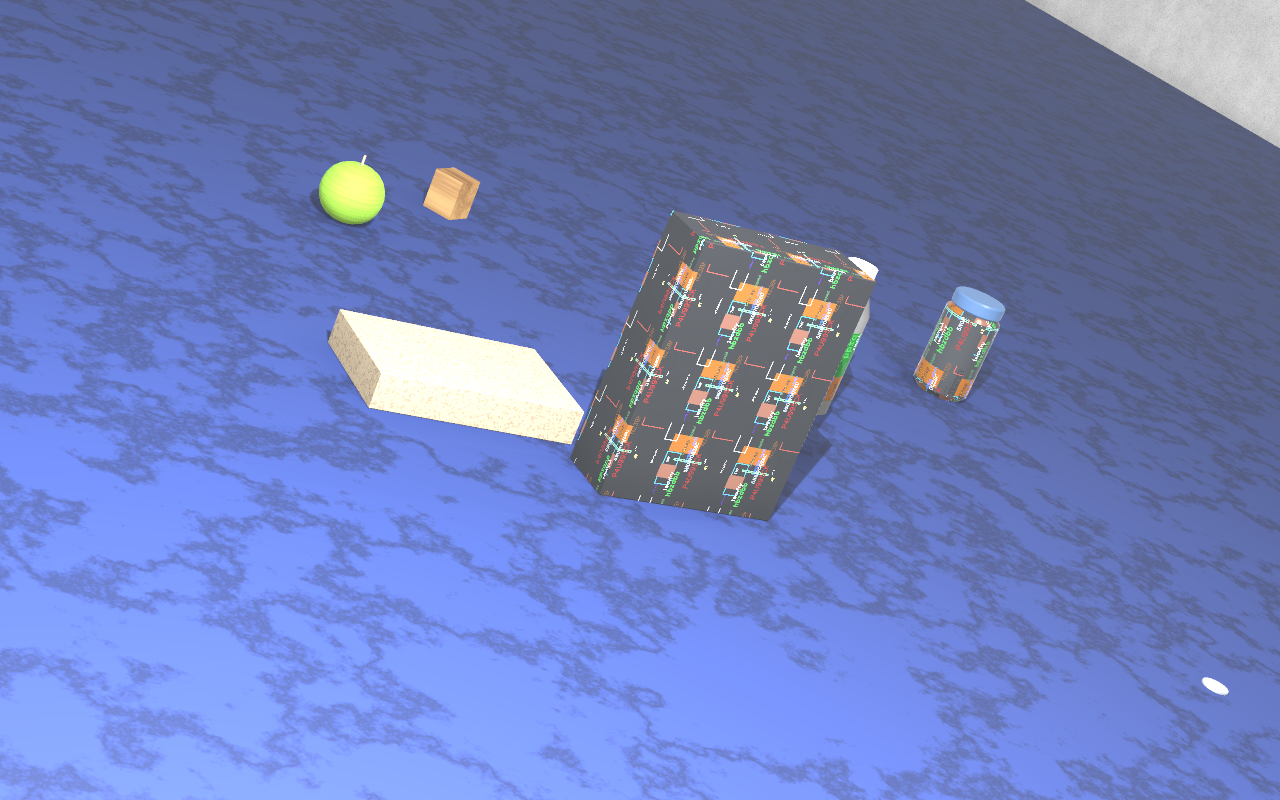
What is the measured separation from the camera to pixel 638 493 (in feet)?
5.366

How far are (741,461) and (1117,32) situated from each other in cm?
475.1

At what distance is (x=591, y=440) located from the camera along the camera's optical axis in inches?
64.65

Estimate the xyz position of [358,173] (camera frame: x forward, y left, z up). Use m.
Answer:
(1.958, 0.260, 0.209)

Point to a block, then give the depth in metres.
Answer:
(451, 193), 2.114 metres

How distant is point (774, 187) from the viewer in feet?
9.238

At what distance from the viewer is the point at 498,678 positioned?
4.250 feet

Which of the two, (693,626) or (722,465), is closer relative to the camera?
(693,626)

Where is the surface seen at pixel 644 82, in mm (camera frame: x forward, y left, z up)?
(3119, -7, 467)

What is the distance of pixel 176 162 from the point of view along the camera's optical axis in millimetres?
1958

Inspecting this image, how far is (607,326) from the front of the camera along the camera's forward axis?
2005mm

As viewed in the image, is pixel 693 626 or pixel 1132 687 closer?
pixel 693 626

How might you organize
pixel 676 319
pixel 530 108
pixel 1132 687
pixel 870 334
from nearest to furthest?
pixel 676 319 → pixel 1132 687 → pixel 870 334 → pixel 530 108

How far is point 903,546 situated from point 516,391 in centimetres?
35.9

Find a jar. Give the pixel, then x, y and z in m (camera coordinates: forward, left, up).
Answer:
(959,344), at (2.186, -0.329, 0.057)

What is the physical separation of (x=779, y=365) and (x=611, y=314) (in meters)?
0.434

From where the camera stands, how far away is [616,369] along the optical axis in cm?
162.7

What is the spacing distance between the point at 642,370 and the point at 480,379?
0.141 metres

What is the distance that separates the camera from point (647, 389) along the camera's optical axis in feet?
5.222
